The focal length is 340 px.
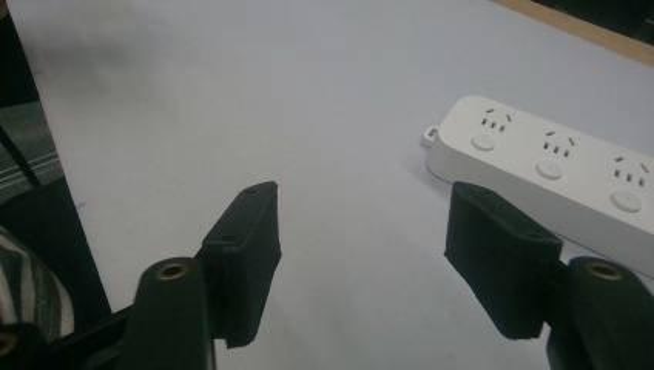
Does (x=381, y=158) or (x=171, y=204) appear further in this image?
(x=381, y=158)

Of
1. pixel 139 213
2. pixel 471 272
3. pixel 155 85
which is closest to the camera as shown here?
pixel 471 272

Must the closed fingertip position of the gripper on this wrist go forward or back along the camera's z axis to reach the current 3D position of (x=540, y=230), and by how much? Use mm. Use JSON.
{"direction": "back", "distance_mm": 40}

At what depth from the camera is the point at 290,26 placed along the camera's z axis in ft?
1.268

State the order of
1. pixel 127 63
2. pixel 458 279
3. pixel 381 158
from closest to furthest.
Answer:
pixel 458 279 → pixel 381 158 → pixel 127 63

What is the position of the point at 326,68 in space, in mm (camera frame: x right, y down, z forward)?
(0, -115, 332)

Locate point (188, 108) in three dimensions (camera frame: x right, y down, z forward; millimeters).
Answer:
(-119, -66, 289)

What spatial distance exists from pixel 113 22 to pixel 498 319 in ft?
1.565

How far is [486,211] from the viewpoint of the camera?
8.1 centimetres

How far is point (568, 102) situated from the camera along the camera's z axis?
29.9 centimetres

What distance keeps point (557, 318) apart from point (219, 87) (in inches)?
12.04

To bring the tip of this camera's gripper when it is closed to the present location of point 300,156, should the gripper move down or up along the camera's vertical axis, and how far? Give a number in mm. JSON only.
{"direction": "up", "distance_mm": 28}

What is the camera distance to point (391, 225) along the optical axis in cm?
21.4

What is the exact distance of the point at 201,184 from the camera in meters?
0.234

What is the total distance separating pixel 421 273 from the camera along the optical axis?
0.194 m

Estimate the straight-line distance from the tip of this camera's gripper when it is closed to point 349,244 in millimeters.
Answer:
98

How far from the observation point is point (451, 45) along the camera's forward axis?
364mm

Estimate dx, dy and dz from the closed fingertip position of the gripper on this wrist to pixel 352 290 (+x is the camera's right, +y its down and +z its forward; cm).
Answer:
(0.6, 5.3, 7.4)

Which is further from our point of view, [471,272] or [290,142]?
[290,142]

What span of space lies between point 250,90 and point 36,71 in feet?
0.692

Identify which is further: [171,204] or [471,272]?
[171,204]

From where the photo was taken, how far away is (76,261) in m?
0.282

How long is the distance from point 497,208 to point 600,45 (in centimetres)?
42.1

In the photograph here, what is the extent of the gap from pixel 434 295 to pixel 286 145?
0.490 ft

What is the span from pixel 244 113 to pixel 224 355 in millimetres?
189

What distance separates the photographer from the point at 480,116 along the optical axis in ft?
0.773

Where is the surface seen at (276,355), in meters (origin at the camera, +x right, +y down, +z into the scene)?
(-0.024, 0.084, 0.165)
